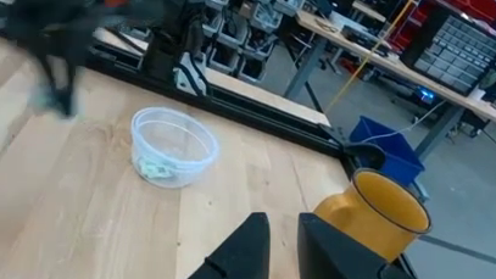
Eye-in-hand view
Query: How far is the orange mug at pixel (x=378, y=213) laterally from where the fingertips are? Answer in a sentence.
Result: The lateral offset of the orange mug at pixel (x=378, y=213) from the gripper fingertips is 14.0cm right.
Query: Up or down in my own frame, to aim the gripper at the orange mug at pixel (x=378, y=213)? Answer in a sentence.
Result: In the gripper's own frame, pointing straight at the orange mug at pixel (x=378, y=213) requires the gripper to move down.
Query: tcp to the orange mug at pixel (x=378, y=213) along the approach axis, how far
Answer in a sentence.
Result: The approach-axis offset between the TCP and the orange mug at pixel (x=378, y=213) is 29.6cm.
